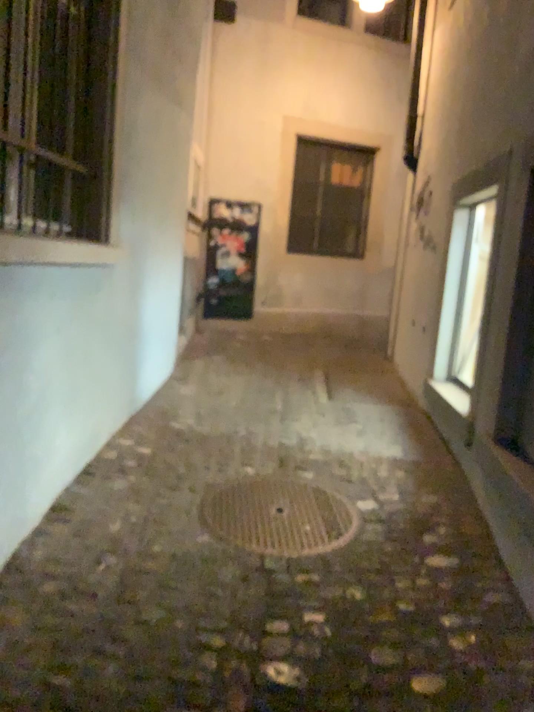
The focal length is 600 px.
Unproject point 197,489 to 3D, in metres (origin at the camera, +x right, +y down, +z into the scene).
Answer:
(-0.32, 0.66, 2.80)

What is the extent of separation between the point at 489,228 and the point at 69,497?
7.63 feet

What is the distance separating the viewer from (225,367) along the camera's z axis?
16.1 feet

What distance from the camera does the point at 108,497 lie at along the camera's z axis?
102 inches

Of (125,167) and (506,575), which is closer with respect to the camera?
(506,575)

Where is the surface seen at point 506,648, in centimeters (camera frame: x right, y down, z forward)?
(72, 90, 181)

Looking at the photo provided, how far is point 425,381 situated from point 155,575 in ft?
9.08

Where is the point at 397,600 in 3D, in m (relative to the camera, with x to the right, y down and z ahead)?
(0.45, 0.85, 2.04)

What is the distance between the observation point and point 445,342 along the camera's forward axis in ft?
12.8

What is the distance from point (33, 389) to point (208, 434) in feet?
4.42

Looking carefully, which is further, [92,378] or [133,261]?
[133,261]

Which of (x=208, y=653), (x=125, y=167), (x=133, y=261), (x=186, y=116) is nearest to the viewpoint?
(x=208, y=653)

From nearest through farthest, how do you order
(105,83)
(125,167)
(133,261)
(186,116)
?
(105,83), (125,167), (133,261), (186,116)

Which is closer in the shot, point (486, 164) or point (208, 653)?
point (208, 653)

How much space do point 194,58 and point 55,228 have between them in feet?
8.57

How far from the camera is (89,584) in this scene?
1989 millimetres

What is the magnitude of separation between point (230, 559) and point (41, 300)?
1218mm

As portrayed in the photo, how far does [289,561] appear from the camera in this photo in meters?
2.25

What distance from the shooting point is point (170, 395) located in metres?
4.09

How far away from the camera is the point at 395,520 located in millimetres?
2604

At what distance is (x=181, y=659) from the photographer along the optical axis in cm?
170

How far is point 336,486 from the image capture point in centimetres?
293

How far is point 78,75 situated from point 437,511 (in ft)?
8.33
